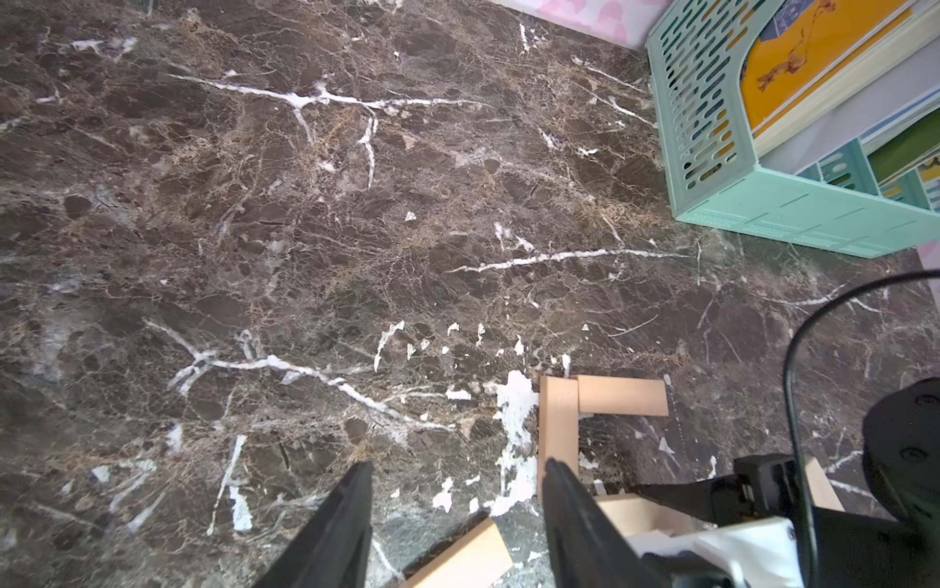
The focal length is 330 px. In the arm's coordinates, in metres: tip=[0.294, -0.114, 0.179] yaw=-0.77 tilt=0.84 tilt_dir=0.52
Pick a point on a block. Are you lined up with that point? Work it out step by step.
Block: pixel (605, 395)
Going straight down, the gripper lands at: (394, 439)
Offset right in the picture ≈ 0.172 m
Offset up in the picture ≈ 0.030 m
Picture right, in the arm's axes = (cos(yaw), sin(yaw)) = (cos(-0.77), sin(-0.77)) = (0.718, -0.696)
Picture up, in the arm's axes = (-sin(yaw), cos(yaw)) = (0.696, 0.718)
Move = offset right · picture right + offset up · picture up = 0.172 · (0.718, -0.696) + 0.030 · (0.696, 0.718) = (0.144, -0.098) m
Goal = tip + move = (0.294, -0.114) + (0.144, -0.098) = (0.438, -0.212) m
Distance to move = √(0.144² + (-0.098)²) = 0.174 m
Lined up (within 0.02 m)? 0.174 ≥ 0.02, so no
